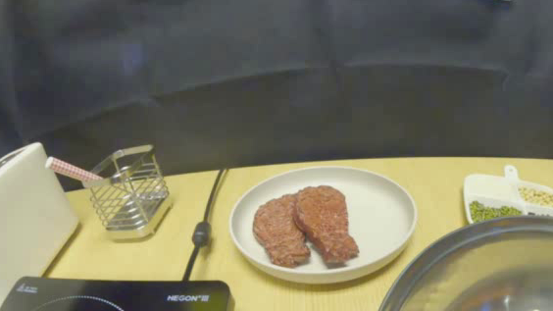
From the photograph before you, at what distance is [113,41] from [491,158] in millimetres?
746

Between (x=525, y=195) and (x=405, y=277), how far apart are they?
320mm

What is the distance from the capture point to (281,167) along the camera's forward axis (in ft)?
1.828

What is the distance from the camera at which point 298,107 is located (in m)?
0.541

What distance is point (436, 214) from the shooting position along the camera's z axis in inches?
13.83

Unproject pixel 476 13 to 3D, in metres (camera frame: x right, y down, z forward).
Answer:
(0.325, -0.322, 0.433)

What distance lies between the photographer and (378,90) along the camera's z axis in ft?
1.659

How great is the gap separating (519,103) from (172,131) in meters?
0.658

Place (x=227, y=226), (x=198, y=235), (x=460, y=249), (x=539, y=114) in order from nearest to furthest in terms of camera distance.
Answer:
(x=460, y=249) → (x=198, y=235) → (x=227, y=226) → (x=539, y=114)

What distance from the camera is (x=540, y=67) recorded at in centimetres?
43.6

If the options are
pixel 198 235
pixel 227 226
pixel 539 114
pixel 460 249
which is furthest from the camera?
pixel 539 114

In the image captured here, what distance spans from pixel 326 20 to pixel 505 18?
1.086 ft

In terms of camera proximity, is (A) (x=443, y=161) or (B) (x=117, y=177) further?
(A) (x=443, y=161)

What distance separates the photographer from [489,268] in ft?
0.582

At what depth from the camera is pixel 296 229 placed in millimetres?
348

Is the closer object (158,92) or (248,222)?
(248,222)

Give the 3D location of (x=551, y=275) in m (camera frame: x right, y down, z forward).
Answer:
(0.223, 0.097, 0.165)

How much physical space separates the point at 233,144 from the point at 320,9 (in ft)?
1.015

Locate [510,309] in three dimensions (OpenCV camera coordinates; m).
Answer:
(0.181, 0.127, 0.165)

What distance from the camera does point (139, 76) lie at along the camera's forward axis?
20.73 inches

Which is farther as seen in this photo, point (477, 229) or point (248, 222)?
point (248, 222)

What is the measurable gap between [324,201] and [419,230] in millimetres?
123

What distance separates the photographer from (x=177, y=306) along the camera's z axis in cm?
20.3
